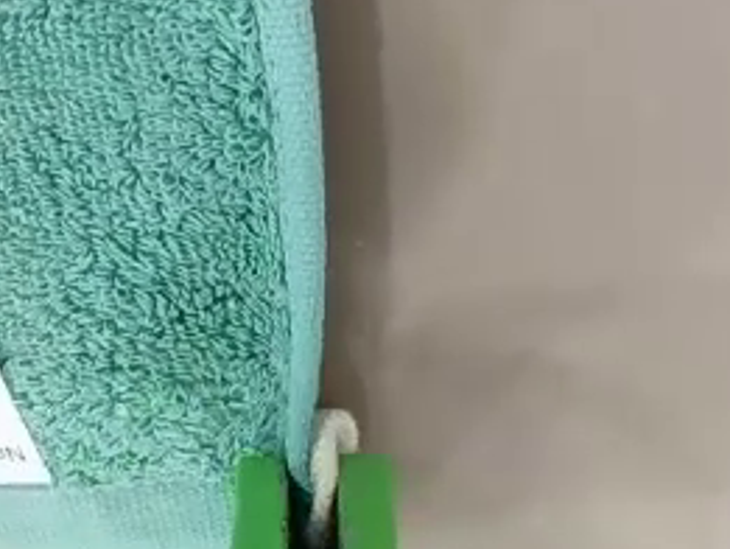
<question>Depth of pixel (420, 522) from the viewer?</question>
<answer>Approx. 16.4 cm</answer>
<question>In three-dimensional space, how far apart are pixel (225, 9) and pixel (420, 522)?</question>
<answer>Approx. 8.8 cm</answer>
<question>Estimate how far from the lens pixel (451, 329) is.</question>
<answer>Approx. 14.6 cm</answer>
